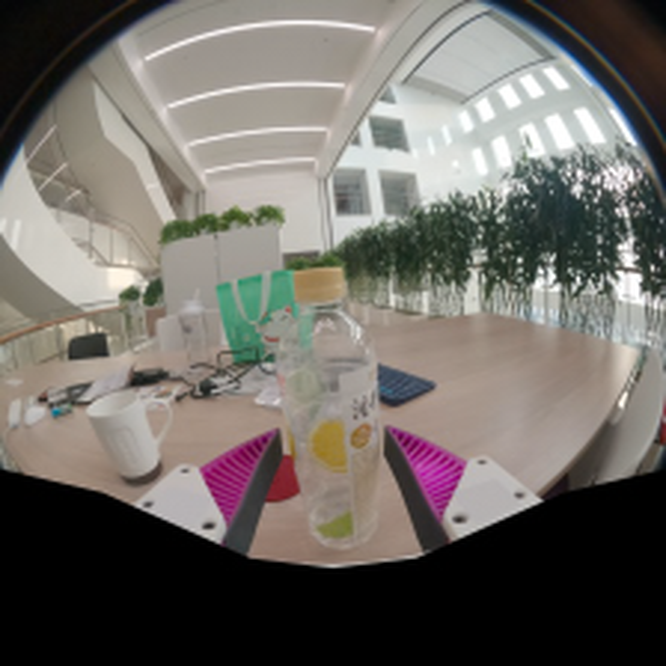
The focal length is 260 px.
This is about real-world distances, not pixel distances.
> What's the as-the-crow-flies distance from the point at x=435, y=301 to the point at x=292, y=212? Tell me briefly.
Best guess: 4.94 m.
> what is distance of the point at x=325, y=486 to the camera
Tell me briefly.
It's 0.15 m away.
> Looking at this photo, what's the depth of the point at x=123, y=239? Tell me briefly.
4.06 m.
> What's the depth to the point at x=277, y=182? Tell me briefly.
Maybe 6.36 m.
> i need the depth for the point at x=435, y=301
Tell me briefly.
Around 3.30 m.
> What's the z-distance of the point at x=292, y=212 from the camera? Tell me briefly.
6.51 m from the camera.
> How far from the camera would you say the point at x=456, y=260 is? Tell me briefly.
Roughly 2.62 m.
> How far back from the lens is the point at x=206, y=260? Tell me briefly.
Roughly 2.79 m.
